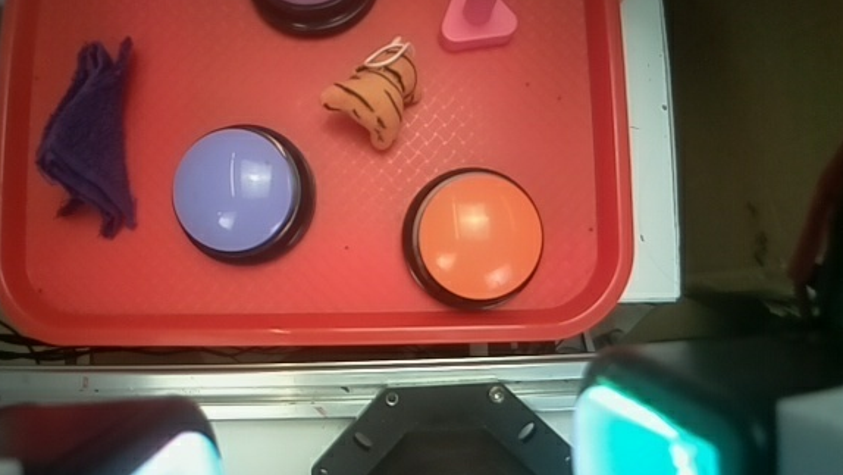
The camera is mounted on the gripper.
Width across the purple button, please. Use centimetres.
About 7.4 cm.
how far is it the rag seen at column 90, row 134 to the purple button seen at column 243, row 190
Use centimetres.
About 10.1 cm.
